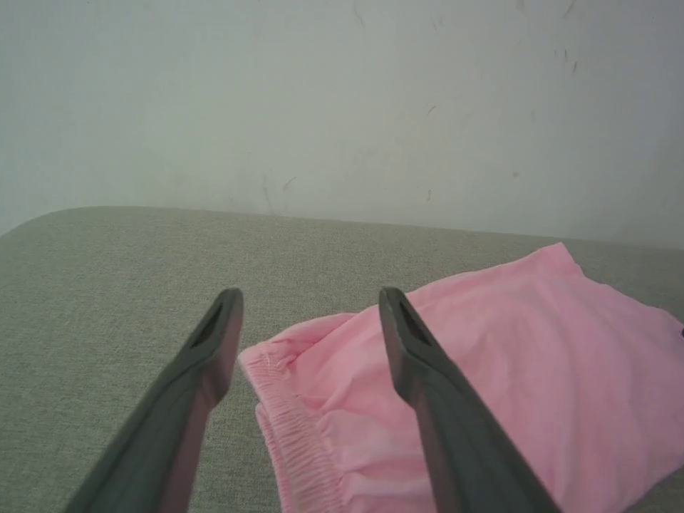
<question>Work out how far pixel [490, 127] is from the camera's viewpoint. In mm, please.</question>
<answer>roughly 519 millimeters</answer>
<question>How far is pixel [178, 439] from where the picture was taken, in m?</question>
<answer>roughly 0.061 meters</answer>
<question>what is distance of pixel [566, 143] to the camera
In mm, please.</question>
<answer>roughly 533 millimeters</answer>
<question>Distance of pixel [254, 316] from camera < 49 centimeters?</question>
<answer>yes</answer>
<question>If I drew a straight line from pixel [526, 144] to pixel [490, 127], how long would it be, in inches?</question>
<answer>roughly 2.5 inches</answer>
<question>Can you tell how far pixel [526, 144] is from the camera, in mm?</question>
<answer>roughly 533 millimeters</answer>
